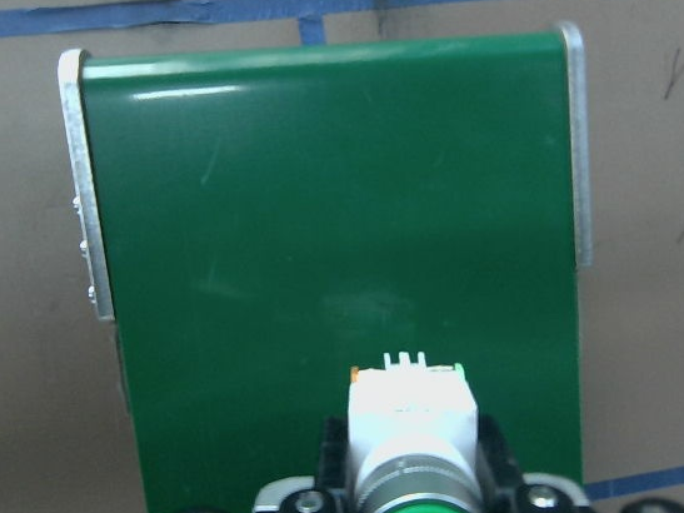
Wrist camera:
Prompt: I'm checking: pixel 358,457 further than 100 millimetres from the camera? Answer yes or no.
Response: Yes.

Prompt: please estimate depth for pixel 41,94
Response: 236 millimetres.

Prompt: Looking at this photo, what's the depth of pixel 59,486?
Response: 263 millimetres.

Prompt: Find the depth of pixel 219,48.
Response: 239 millimetres.

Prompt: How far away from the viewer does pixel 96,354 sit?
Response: 255 millimetres.

